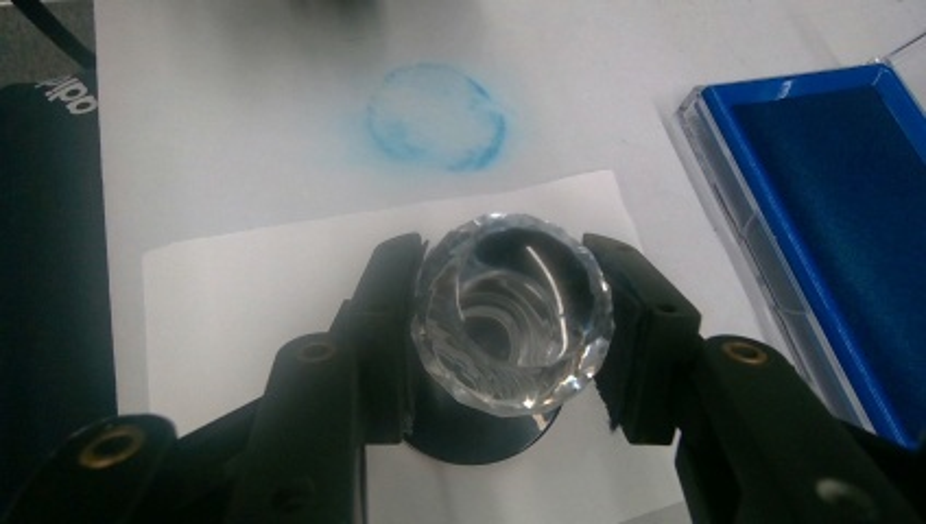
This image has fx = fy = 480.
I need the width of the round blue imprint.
4.8 cm
